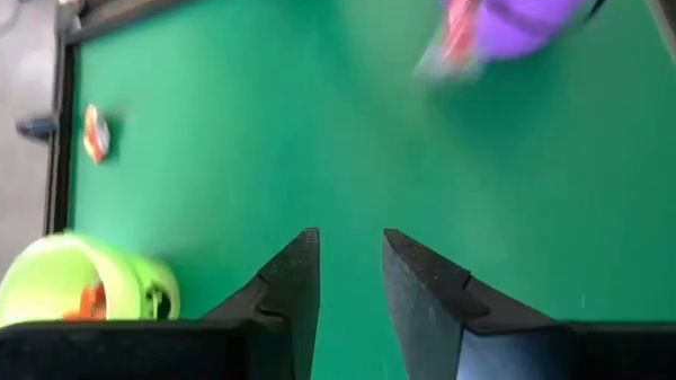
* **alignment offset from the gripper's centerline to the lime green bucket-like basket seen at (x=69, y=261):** left 27.9 centimeters, down 15.8 centimeters
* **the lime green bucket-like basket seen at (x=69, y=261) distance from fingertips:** 40.0 centimeters
